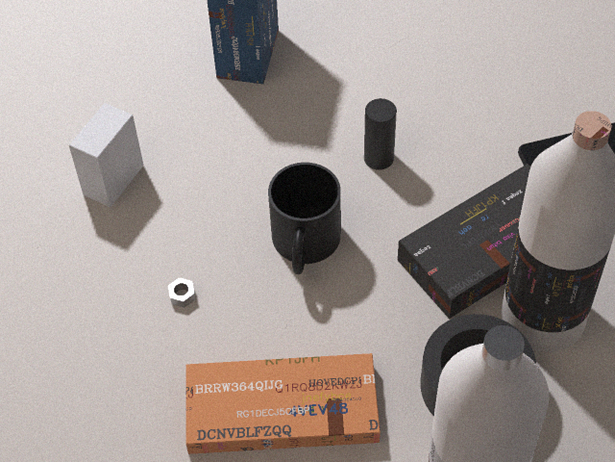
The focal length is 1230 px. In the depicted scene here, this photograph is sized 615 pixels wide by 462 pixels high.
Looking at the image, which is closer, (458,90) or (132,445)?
(132,445)

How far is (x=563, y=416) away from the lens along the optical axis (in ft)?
4.013

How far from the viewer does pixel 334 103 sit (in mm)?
1461

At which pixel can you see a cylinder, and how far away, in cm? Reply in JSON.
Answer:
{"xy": [380, 134], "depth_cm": 134.9}

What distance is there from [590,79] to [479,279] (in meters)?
0.347

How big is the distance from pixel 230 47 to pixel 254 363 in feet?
1.315

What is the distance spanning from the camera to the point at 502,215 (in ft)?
4.316

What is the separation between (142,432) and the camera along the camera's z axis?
4.014ft

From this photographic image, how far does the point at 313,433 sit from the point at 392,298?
0.187 metres

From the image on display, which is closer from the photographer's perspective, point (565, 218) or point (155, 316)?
point (565, 218)

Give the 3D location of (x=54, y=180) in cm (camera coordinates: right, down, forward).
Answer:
(-28.9, -5.7, 140.5)

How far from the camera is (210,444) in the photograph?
1193mm

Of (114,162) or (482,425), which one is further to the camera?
(114,162)

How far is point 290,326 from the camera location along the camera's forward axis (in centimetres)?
128.9

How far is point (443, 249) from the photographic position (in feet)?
4.239

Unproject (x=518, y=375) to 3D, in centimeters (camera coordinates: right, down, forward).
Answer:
(16.0, 11.0, 93.4)

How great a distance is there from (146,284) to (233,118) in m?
0.244

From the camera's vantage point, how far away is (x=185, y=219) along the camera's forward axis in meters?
1.369

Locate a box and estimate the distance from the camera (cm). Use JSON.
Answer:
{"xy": [281, 403], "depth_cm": 121.2}
